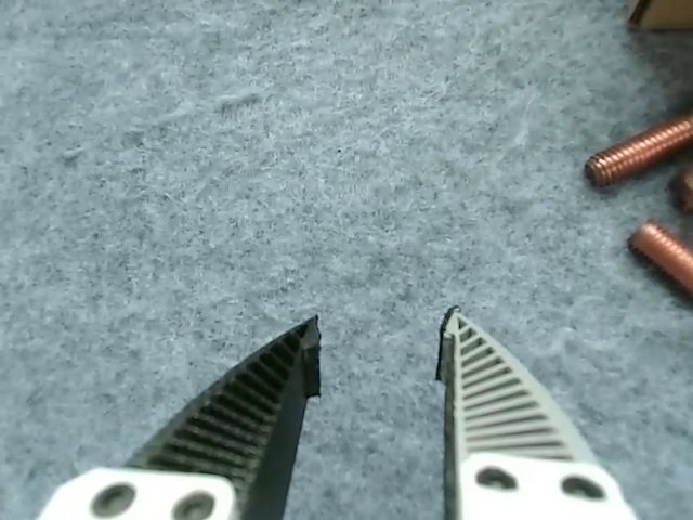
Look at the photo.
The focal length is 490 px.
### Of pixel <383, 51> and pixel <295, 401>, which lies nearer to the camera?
pixel <295, 401>

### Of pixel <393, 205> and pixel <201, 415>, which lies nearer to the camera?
pixel <201, 415>

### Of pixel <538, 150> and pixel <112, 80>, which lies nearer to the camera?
pixel <538, 150>

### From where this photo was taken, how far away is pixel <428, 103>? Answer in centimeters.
15.5 cm

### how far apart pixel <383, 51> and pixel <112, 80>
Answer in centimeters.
10.0 cm

